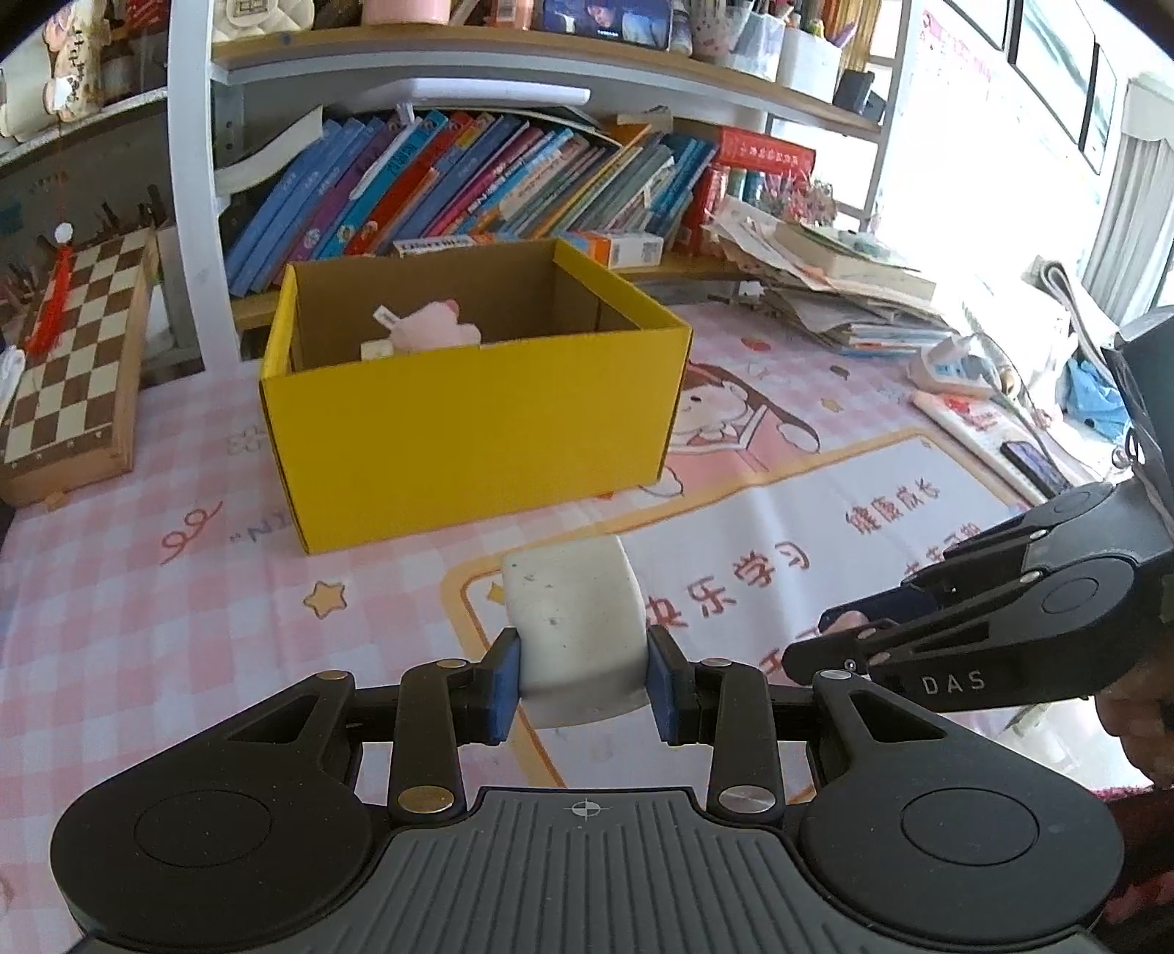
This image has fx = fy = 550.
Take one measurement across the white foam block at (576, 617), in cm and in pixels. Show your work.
Real size ≈ 5.5 cm
Edges: (563, 542), (596, 722)
Apparent size = sqrt((596 - 563)^2 + (722 - 542)^2) = 183 px
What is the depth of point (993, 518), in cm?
41.0
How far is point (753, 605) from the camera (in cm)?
30.7
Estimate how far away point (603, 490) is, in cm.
36.7
